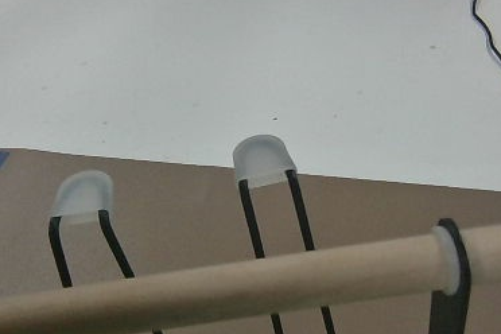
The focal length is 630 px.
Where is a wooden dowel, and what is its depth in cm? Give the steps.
Location: (411, 265)
Edges: (132, 279), (139, 331)
Span in the image = √((139 - 132)² + (331 - 279)²) = 52 px
Real span ≈ 1.3 cm
Distance from the camera = focal length · real span / span in the image = 630 · 1.3 / 52 = 15.8 cm
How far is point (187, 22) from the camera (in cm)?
79.3
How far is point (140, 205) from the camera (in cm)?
42.6
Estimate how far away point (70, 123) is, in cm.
67.3
